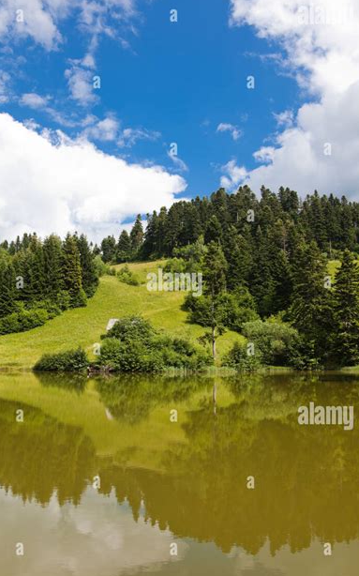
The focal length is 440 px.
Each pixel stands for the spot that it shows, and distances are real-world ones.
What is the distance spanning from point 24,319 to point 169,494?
181ft

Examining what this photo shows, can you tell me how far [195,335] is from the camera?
5597cm

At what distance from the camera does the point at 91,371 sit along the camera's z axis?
4553 centimetres

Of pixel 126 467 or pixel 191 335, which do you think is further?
pixel 191 335

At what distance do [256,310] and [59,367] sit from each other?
30.6 m

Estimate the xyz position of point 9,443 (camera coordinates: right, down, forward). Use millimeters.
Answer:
(-5778, 5291, 14765)

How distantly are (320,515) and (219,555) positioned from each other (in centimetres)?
266

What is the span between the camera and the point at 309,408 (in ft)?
69.7

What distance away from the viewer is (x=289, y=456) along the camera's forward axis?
504 inches

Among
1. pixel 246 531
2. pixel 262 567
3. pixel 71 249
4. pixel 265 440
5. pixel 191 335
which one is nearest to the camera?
pixel 262 567

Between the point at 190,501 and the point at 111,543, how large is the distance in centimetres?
224

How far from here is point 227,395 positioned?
27985 mm

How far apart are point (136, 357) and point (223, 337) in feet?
44.8

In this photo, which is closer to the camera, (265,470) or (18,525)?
(18,525)

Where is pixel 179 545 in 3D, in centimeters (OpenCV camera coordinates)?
(0, 427, 716)

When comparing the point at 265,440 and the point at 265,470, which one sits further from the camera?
the point at 265,440

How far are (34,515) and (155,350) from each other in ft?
128

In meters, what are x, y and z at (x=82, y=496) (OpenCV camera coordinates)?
(-2.15, 4.61, 9.53)

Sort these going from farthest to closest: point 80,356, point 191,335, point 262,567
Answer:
point 191,335 > point 80,356 > point 262,567

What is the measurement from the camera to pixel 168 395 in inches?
1122

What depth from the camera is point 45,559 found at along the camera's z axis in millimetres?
6765

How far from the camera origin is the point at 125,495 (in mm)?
9562

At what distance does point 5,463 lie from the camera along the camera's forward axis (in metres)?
12.3
